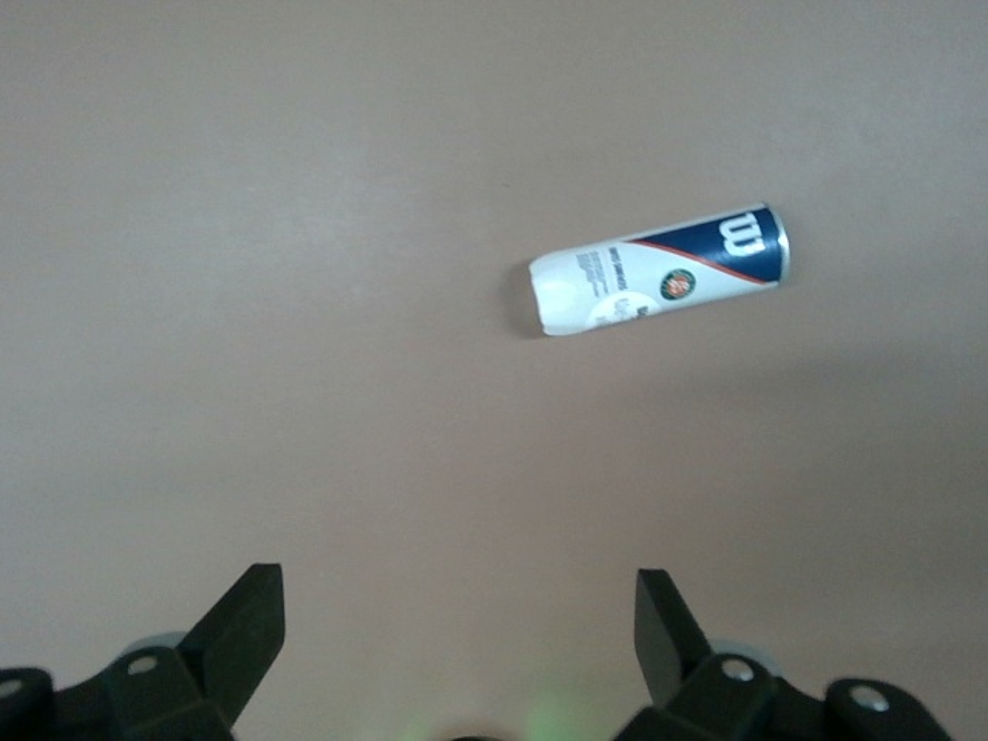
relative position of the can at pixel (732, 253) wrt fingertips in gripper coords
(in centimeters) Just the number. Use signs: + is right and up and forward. (20.4, 13.5, 34.5)
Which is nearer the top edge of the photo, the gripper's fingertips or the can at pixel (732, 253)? the can at pixel (732, 253)
